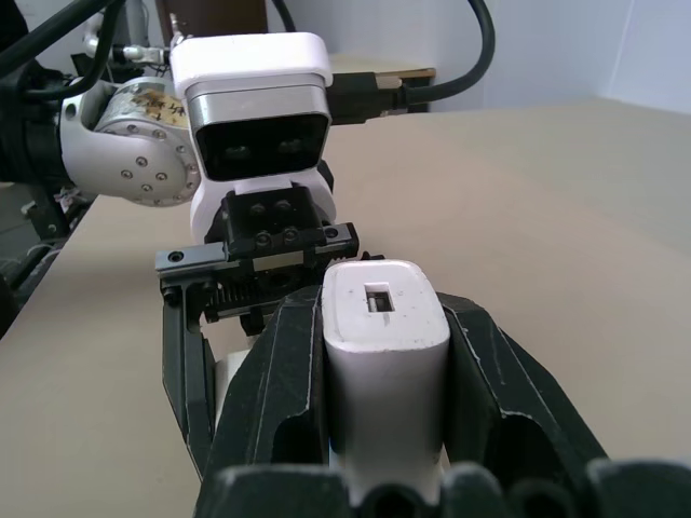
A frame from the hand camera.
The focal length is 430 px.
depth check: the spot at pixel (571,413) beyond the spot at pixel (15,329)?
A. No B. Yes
A

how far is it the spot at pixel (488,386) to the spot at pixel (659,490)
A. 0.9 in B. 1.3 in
A

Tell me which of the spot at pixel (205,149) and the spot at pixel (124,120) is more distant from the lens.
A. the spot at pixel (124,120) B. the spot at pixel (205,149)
A

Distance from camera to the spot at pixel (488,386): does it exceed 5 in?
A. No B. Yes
A

